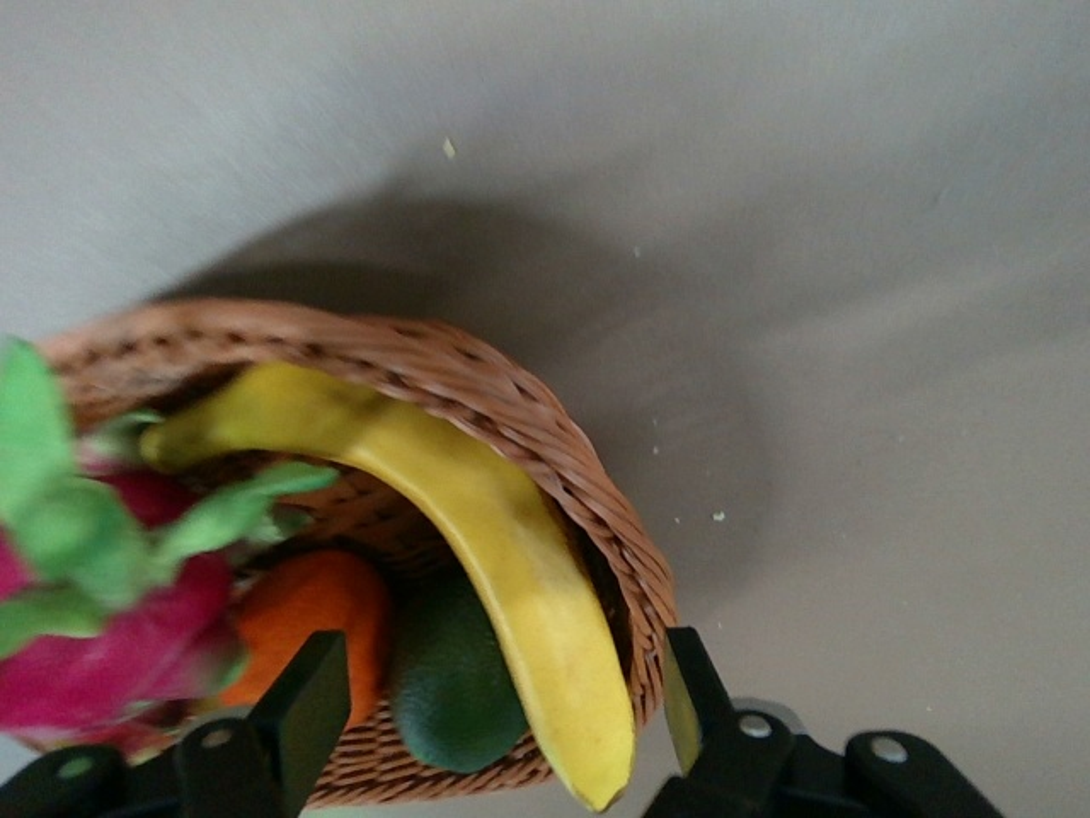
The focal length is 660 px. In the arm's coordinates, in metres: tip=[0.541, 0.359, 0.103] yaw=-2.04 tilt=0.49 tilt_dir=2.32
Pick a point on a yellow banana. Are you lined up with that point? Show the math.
Yellow banana: at (494, 515)
Going straight down, the gripper lands at: (537, 529)
Error right in the picture ≈ -0.013 m
Error up in the picture ≈ 0.004 m
Picture right, in the arm's axes = (cos(yaw), sin(yaw)) = (cos(-2.04), sin(-2.04)) = (-0.452, -0.892)
Picture up, in the arm's axes = (-sin(yaw), cos(yaw)) = (0.892, -0.452)
Move = error right * picture right + error up * picture up = -0.013 * (-0.452, -0.892) + 0.004 * (0.892, -0.452) = (0.009, 0.010) m
New position = tip + move = (0.541, 0.359) + (0.009, 0.010) = (0.550, 0.369) m
Distance to move = sqrt(0.009^2 + 0.010^2) = 0.013 m
Lined up (within 0.02 m)? 0.013 < 0.02, so yes
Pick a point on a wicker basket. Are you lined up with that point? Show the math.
Wicker basket: at (160, 357)
Going straight down, the gripper lands at: (537, 529)
Error right in the picture ≈ -0.106 m
Error up in the picture ≈ 0.054 m
Picture right, in the arm's axes = (cos(yaw), sin(yaw)) = (cos(-2.04), sin(-2.04)) = (-0.452, -0.892)
Picture up, in the arm's axes = (-sin(yaw), cos(yaw)) = (0.892, -0.452)
Move = error right * picture right + error up * picture up = -0.106 * (-0.452, -0.892) + 0.054 * (0.892, -0.452) = (0.096, 0.070) m
New position = tip + move = (0.541, 0.359) + (0.096, 0.070) = (0.637, 0.429) m
Distance to move = sqrt(0.096^2 + 0.070^2) = 0.119 m
Lined up (within 0.02 m)? 0.119 >= 0.02, so no
